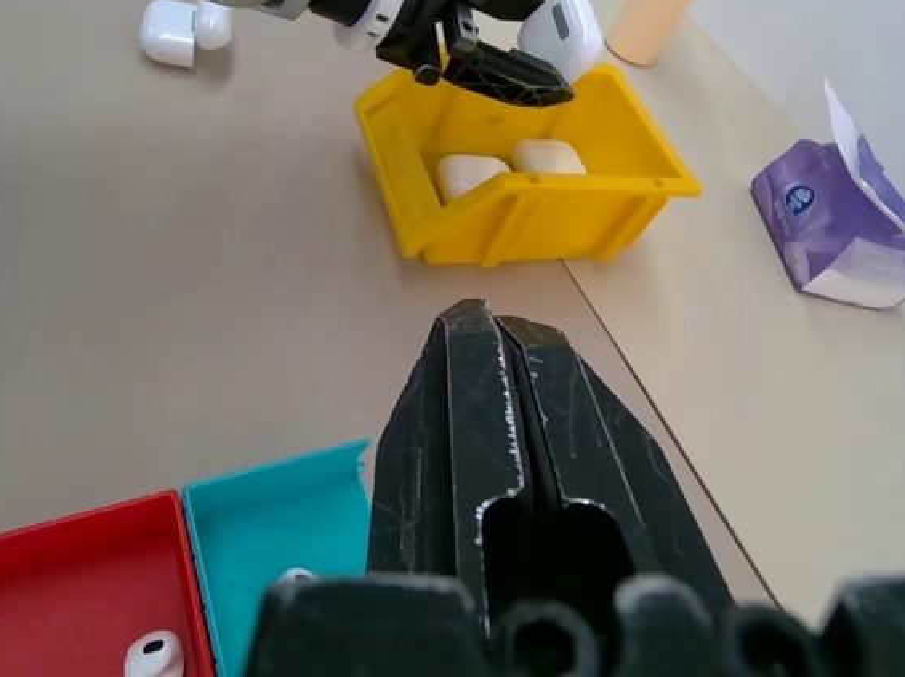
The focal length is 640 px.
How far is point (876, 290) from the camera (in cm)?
46.7
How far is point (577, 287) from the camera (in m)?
0.390
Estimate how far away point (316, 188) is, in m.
0.365
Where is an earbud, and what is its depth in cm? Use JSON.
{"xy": [156, 653], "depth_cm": 19.6}
